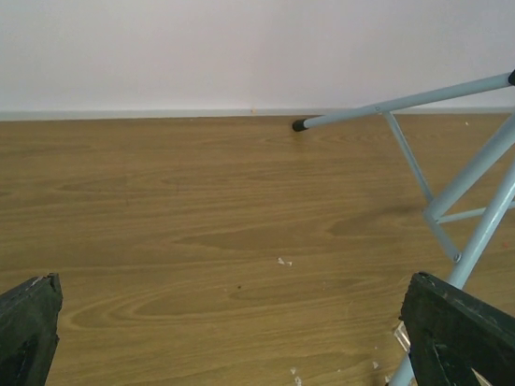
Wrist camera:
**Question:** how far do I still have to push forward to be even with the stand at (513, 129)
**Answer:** Close to 249mm.

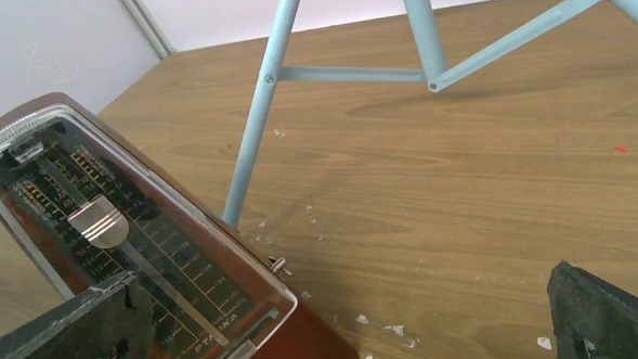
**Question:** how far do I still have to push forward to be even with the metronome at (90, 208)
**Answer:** Close to 60mm.

